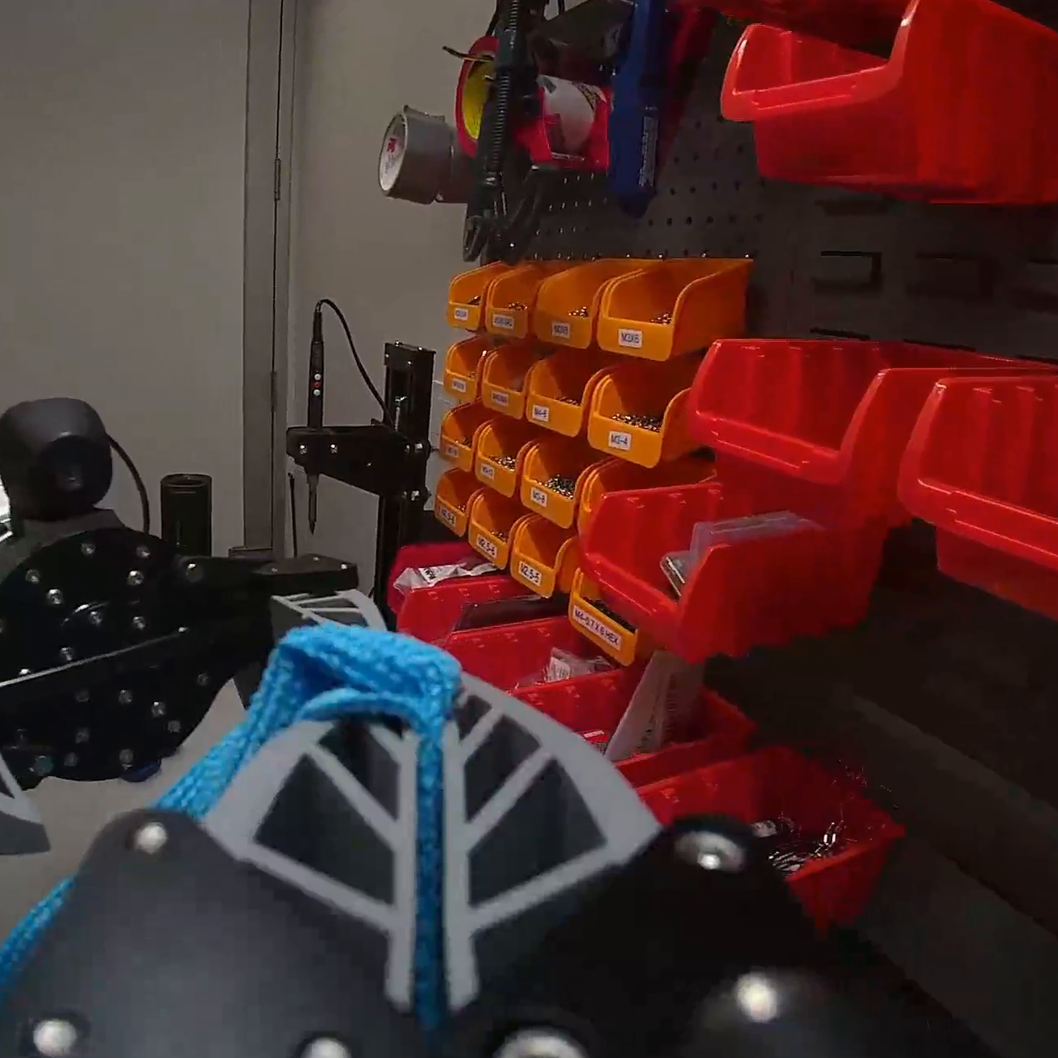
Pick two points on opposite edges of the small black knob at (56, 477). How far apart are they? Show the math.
Physical size ≈ 3.9 cm
Opposite edges: (47, 399), (61, 520)
Size in pixels = sqrt((61 - 47)^2 + (520 - 399)^2) = 122 px
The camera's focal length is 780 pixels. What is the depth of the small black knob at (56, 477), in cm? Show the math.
Distance = focal length * physical size / size in pixels = 780 * 3.9 / 122 = 24.9 cm
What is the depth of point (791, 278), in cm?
52.1
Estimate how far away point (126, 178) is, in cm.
219.4
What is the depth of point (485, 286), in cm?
79.6
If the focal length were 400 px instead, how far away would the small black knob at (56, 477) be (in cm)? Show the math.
Distance = focal length * physical size / size in pixels = 400 * 3.9 / 122 = 12.8 cm
